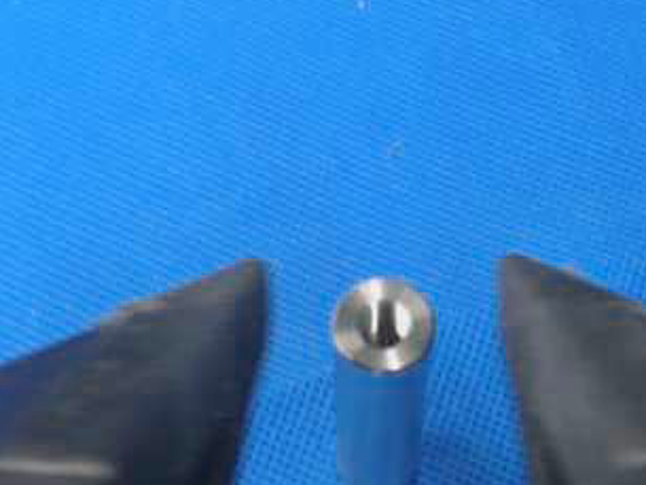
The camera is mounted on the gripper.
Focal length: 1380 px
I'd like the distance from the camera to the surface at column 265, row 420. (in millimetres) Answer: 202 millimetres
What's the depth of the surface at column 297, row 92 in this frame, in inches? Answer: 9.1 inches
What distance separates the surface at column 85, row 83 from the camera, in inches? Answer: 9.2 inches
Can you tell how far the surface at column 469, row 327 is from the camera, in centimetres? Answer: 20.6 centimetres
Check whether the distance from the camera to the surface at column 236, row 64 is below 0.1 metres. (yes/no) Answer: no
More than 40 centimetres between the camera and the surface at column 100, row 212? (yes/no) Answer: no
